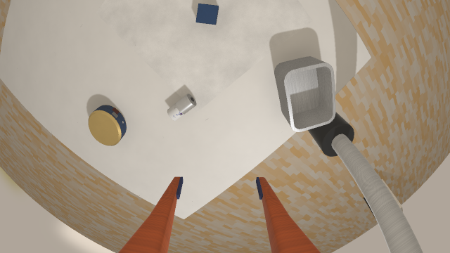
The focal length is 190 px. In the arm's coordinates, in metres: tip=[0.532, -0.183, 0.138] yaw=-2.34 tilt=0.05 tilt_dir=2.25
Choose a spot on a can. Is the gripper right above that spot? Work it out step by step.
Can: pixel (107, 125)
Spot straight below the gripper: (221, 91)
Offset right in the image ≈ -0.225 m
Offset up in the image ≈ -0.054 m
Image right, in the arm's axes = (cos(yaw), sin(yaw)) = (cos(-2.34), sin(-2.34)) = (-0.696, -0.718)
Image up, in the arm's axes = (-sin(yaw), cos(yaw)) = (0.718, -0.696)
Move = offset right × image right + offset up × image up = -0.225 × (-0.696, -0.718) + (-0.054) × (0.718, -0.696) = (0.118, 0.199) m
Target = tip + move = (0.532, -0.183) + (0.118, 0.199) = (0.650, 0.016) m
Length of the move = √(0.118² + 0.199²) = 0.231 m
Lined up (within 0.02 m)? 0.231 ≥ 0.02, so no
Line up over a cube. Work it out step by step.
Cube: pixel (207, 14)
Spot straight below the gripper: (221, 91)
Offset right in the image ≈ -0.023 m
Offset up in the image ≈ 0.133 m
Image right, in the arm's axes = (cos(yaw), sin(yaw)) = (cos(-2.34), sin(-2.34)) = (-0.696, -0.718)
Image up, in the arm's axes = (-sin(yaw), cos(yaw)) = (0.718, -0.696)
Move = offset right × image right + offset up × image up = -0.023 × (-0.696, -0.718) + 0.133 × (0.718, -0.696) = (0.112, -0.076) m
Target = tip + move = (0.532, -0.183) + (0.112, -0.076) = (0.644, -0.259) m
Length of the move = √(0.112² + (-0.076)²) = 0.135 m
Lined up to begin with (within 0.02 m)? 0.135 ≥ 0.02, so no
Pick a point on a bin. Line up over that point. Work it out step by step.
Bin: pixel (306, 92)
Spot straight below the gripper: (221, 91)
Offset right in the image ≈ 0.161 m
Offset up in the image ≈ 0.007 m
Image right, in the arm's axes = (cos(yaw), sin(yaw)) = (cos(-2.34), sin(-2.34)) = (-0.696, -0.718)
Image up, in the arm's axes = (-sin(yaw), cos(yaw)) = (0.718, -0.696)
Move = offset right × image right + offset up × image up = 0.161 × (-0.696, -0.718) + 0.007 × (0.718, -0.696) = (-0.107, -0.120) m
Target = tip + move = (0.532, -0.183) + (-0.107, -0.120) = (0.425, -0.303) m
Length of the move = √((-0.107)² + (-0.120)²) = 0.161 m
Lined up to begin with (within 0.02 m)? 0.161 ≥ 0.02, so no
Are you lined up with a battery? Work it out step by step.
Battery: pixel (181, 107)
Spot straight below the gripper: (221, 91)
Offset right in the image ≈ -0.067 m
Offset up in the image ≈ -0.020 m
Image right, in the arm's axes = (cos(yaw), sin(yaw)) = (cos(-2.34), sin(-2.34)) = (-0.696, -0.718)
Image up, in the arm's axes = (-sin(yaw), cos(yaw)) = (0.718, -0.696)
Move = offset right × image right + offset up × image up = -0.067 × (-0.696, -0.718) + (-0.020) × (0.718, -0.696) = (0.032, 0.062) m
Target = tip + move = (0.532, -0.183) + (0.032, 0.062) = (0.564, -0.121) m
Length of the move = √(0.032² + 0.062²) = 0.070 m
Lined up (within 0.02 m)? 0.070 ≥ 0.02, so no
